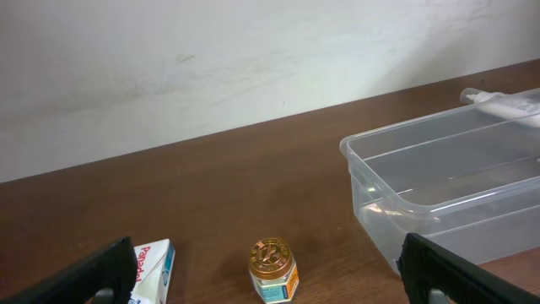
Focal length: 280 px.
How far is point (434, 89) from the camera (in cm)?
63.8
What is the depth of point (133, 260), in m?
0.095
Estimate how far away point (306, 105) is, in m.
0.640
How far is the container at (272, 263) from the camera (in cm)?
24.3
